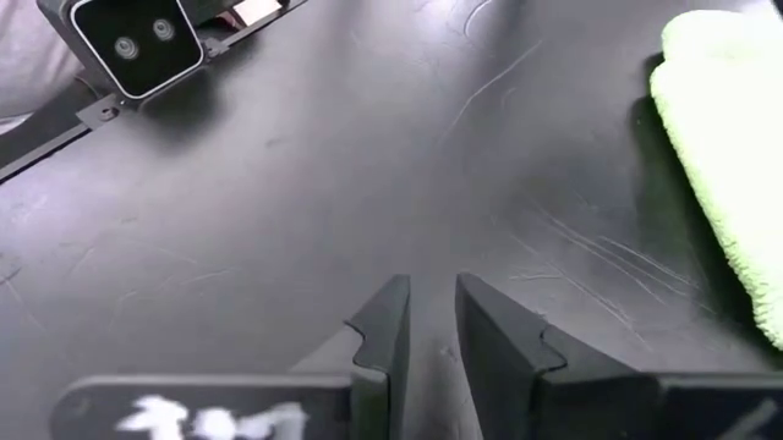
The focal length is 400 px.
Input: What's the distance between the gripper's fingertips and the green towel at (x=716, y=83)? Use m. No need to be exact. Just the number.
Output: 0.17
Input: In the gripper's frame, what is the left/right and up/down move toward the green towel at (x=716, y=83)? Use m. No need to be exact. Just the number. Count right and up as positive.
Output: 0.13, 0.05
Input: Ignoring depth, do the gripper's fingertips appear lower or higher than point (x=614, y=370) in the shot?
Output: higher
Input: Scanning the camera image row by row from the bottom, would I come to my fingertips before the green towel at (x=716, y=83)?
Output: yes
